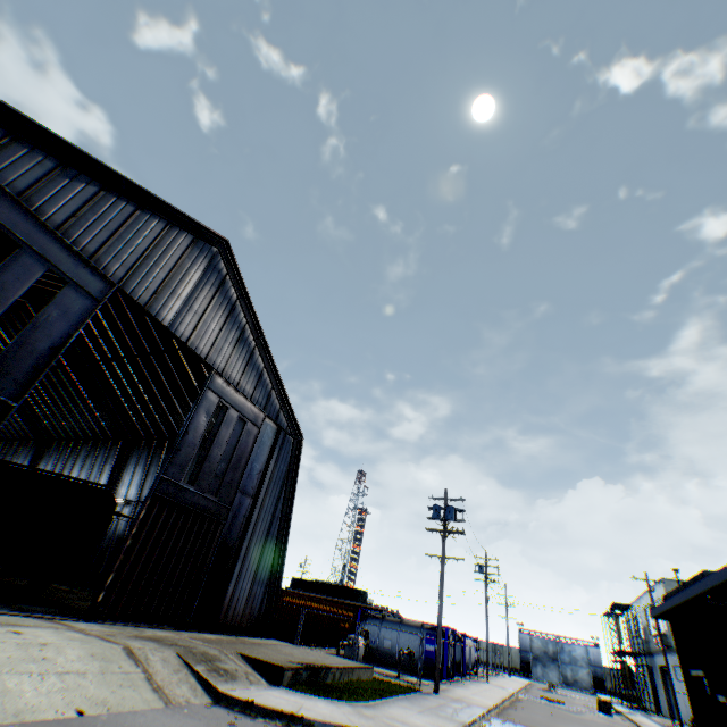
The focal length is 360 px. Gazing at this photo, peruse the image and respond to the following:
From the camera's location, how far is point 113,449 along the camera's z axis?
3209 cm

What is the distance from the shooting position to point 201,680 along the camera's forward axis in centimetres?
1002

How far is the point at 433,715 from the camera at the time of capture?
12.5m

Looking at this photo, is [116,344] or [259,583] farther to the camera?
[116,344]

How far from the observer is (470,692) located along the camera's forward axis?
2080 centimetres

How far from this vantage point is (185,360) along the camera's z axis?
82.0 ft

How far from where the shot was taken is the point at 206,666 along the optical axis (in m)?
10.7

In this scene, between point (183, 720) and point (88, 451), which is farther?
point (88, 451)

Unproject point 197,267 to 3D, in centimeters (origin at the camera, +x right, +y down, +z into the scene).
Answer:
(-828, -477, 1808)

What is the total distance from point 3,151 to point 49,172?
120 cm

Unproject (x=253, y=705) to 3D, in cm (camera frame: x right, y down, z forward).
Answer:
(-280, 874, 928)

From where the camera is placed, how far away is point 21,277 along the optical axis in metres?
11.5

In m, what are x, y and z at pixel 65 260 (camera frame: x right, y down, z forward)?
(-10.40, -3.59, 12.68)

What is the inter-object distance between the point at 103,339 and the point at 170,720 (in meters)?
26.3

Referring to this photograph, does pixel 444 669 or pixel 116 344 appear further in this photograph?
pixel 116 344

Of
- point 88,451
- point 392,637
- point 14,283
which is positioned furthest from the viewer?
point 88,451

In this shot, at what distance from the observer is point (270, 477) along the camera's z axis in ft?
71.3

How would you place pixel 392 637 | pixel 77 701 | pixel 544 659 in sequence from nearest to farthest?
pixel 77 701
pixel 392 637
pixel 544 659

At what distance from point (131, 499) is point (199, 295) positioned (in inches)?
804

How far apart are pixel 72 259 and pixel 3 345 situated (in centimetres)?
2859

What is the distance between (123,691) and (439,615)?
16.1 m

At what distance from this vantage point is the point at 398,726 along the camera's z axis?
10000mm

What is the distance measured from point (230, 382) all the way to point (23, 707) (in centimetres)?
1375
